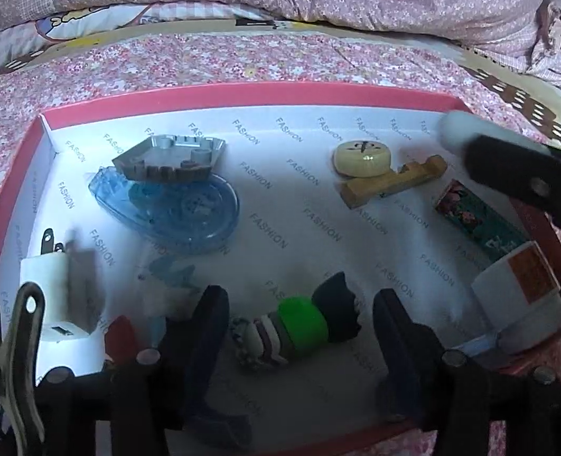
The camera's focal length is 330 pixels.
measured depth of the spot at (225, 443): 9.8 cm
measured depth of the spot at (384, 6): 49.1 cm
measured depth of the spot at (478, 49): 60.8 cm
measured depth of the spot at (182, 275): 13.4 cm
